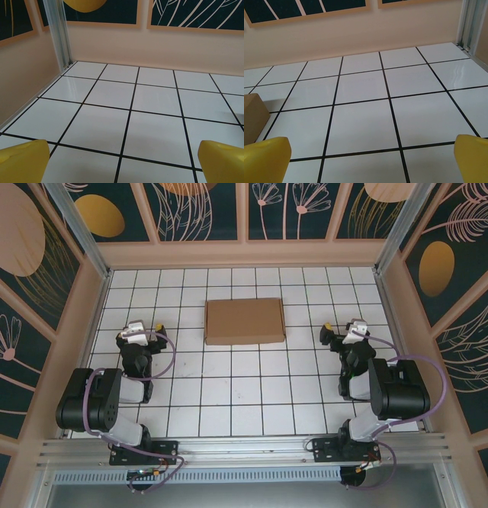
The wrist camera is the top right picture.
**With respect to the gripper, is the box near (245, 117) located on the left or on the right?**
Left

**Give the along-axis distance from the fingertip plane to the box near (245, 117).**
12.1 centimeters

